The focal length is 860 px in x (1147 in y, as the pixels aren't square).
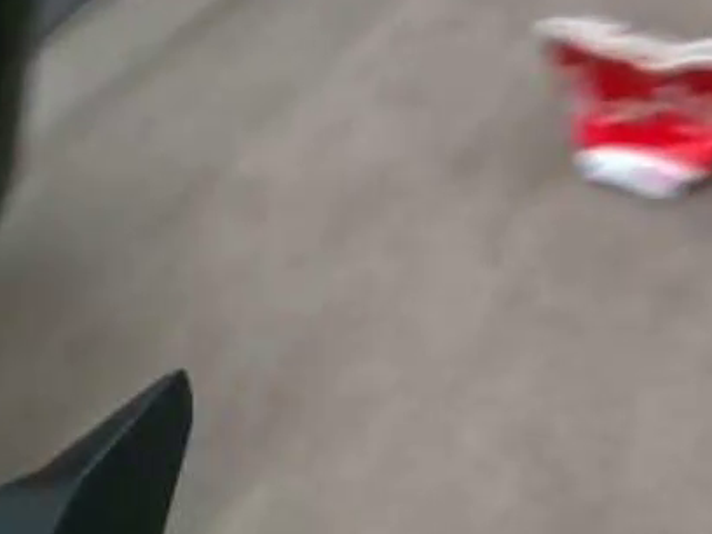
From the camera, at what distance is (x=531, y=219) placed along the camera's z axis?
57.3 centimetres

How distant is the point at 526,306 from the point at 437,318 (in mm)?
56

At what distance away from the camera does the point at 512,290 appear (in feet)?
1.761

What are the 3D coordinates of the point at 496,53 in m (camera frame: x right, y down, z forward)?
(0.118, -0.135, 0.702)

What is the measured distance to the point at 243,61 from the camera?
776 millimetres

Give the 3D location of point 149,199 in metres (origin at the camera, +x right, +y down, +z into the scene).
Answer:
(-0.154, -0.040, 0.676)

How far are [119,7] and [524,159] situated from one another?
1.554ft

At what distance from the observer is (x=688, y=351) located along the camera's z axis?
0.475 meters

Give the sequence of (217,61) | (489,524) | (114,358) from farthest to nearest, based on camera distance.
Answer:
(217,61)
(114,358)
(489,524)

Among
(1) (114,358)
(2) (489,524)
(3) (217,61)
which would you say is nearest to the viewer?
(2) (489,524)

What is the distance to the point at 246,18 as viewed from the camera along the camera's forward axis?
82.4cm

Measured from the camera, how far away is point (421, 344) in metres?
0.526

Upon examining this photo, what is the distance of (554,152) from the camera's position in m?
0.608

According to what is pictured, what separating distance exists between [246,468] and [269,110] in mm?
286

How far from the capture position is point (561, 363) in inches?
19.36

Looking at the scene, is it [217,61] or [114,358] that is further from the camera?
[217,61]

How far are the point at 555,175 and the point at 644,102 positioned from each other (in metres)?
0.075

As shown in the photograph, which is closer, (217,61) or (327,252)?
(327,252)

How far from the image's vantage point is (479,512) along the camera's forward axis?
17.60 inches

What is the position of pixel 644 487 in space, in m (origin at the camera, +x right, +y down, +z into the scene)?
(0.149, 0.086, 0.431)

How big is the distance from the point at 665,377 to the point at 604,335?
0.042 m

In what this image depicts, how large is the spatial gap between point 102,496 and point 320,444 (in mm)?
394
